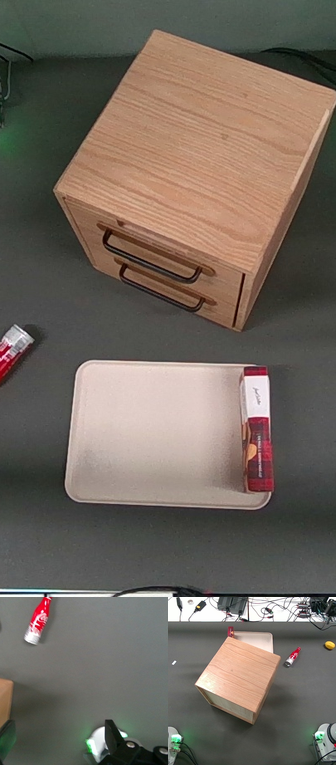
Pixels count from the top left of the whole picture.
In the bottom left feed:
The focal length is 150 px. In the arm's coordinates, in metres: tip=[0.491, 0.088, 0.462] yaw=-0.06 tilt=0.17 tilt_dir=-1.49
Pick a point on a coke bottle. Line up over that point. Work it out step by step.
Coke bottle: at (38, 618)
Going straight down, the gripper lands at: (62, 649)
Gap right in the picture ≈ -0.081 m
Gap up in the picture ≈ 0.115 m
Picture right, in the arm's axes = (cos(yaw), sin(yaw)) = (cos(-0.06), sin(-0.06)) = (0.998, -0.060)
Picture up, in the arm's axes = (-sin(yaw), cos(yaw)) = (0.060, 0.998)
Move = gap right × picture right + gap up × picture up = -0.081 × (0.998, -0.060) + 0.115 × (0.060, 0.998) = (-0.074, 0.120) m
Goal = tip + move = (0.491, 0.088) + (-0.074, 0.120) = (0.417, 0.208) m
Distance to move = √((-0.074)² + 0.120²) = 0.141 m
Already lined up (within 0.02 m)? 0.141 ≥ 0.02, so no
